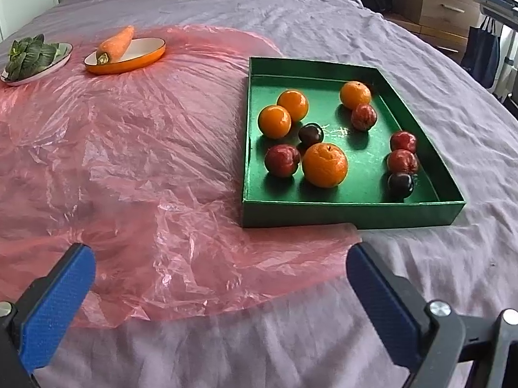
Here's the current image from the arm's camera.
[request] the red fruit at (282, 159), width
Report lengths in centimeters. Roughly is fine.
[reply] 3 centimeters
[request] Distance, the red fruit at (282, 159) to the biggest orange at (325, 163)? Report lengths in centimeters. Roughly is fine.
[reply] 4 centimeters
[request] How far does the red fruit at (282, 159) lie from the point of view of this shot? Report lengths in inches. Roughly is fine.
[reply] 11 inches
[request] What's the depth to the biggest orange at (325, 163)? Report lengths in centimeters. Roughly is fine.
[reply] 27 centimeters
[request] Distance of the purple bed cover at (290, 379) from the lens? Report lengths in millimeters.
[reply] 145 millimeters
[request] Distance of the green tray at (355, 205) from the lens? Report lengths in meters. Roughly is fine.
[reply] 0.23 meters
